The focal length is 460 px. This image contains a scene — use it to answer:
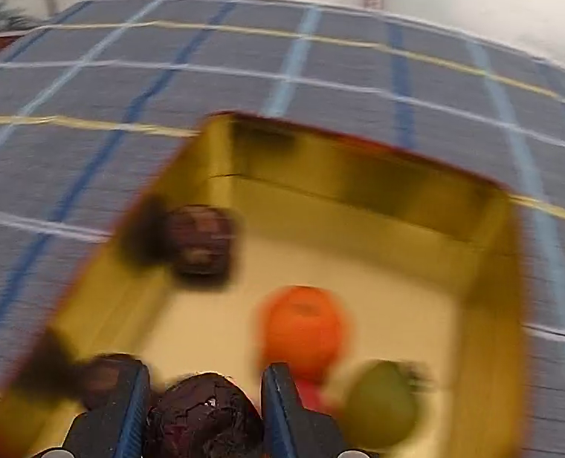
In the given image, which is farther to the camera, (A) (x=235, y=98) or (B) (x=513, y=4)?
(B) (x=513, y=4)

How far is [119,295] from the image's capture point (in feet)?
0.651

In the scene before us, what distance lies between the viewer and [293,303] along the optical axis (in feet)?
0.600

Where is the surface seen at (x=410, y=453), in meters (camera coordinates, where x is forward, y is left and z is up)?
(0.173, -0.058, -0.093)

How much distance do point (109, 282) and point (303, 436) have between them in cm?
13.2

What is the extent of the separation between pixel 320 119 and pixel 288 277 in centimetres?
15.8

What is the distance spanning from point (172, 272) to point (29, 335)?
0.080 meters

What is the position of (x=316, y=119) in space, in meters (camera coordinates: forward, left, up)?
(0.343, -0.027, 0.084)

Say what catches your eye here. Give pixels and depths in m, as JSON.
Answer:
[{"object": "orange fruit", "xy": [303, 329], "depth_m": 0.177}, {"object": "gold tin", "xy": [495, 273], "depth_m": 0.222}]

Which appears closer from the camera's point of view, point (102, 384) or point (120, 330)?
point (102, 384)

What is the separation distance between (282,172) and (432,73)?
256mm

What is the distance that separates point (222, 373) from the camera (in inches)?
7.63

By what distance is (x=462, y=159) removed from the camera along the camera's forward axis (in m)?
0.325

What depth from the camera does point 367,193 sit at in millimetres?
262

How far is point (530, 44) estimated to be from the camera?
808 millimetres

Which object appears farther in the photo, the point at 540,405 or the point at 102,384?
the point at 540,405

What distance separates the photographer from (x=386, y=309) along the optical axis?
0.225 meters

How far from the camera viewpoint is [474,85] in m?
0.424
